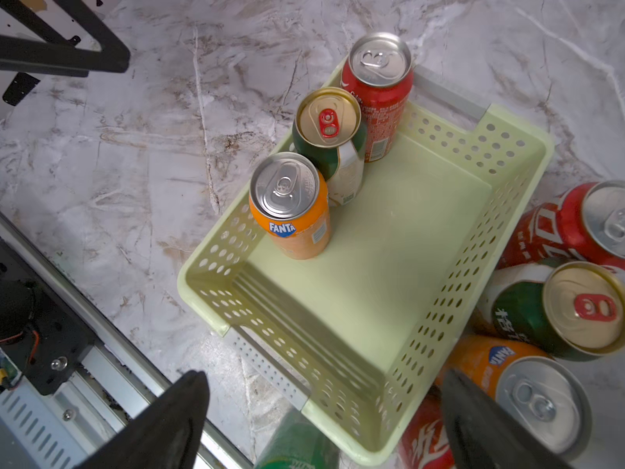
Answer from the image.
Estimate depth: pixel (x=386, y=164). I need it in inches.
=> Around 12.6 inches
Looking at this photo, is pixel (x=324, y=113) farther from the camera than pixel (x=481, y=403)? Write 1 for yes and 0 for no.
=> 1
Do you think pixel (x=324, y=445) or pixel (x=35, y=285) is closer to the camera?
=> Pixel (x=324, y=445)
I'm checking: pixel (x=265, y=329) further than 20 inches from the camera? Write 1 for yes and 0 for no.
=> 0
